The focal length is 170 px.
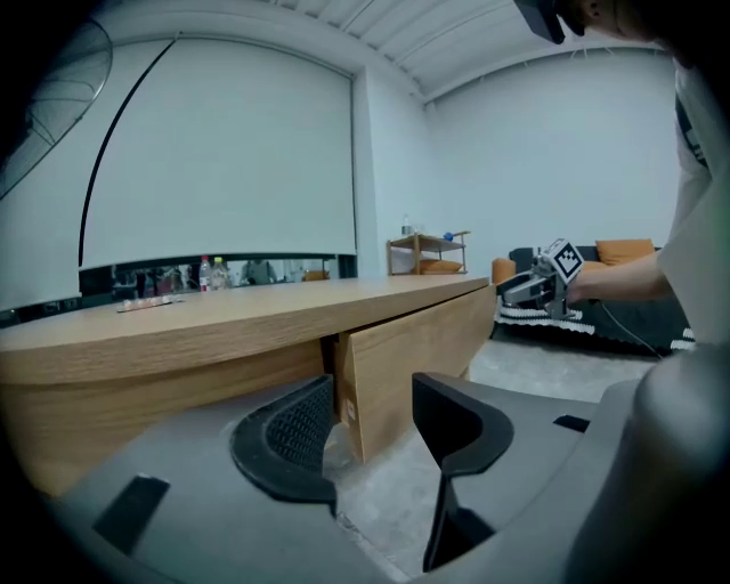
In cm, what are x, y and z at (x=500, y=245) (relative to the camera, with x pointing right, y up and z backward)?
(122.1, 41.4, -134.2)

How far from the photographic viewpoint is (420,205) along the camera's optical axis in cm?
140.5

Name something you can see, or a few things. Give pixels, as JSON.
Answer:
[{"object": "drawer", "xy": [412, 347]}]

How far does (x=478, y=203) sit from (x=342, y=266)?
1.45 metres

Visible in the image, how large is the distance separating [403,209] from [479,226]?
2.739 feet

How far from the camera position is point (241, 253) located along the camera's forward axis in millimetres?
781

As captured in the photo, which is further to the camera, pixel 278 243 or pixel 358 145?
pixel 358 145

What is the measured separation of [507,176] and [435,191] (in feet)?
2.38

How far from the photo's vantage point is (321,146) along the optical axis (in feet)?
3.30

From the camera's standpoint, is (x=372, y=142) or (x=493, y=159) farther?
(x=493, y=159)

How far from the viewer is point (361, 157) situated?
1138 mm

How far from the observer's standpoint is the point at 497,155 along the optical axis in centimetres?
116.7

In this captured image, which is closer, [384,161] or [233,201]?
[233,201]

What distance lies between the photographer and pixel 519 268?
1.16 meters

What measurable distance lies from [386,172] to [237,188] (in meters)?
0.99

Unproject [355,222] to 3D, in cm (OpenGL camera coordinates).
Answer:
(-9.6, 51.1, -124.9)

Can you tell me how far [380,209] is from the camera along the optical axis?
1.11 metres

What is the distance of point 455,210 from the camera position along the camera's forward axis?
1.60 m
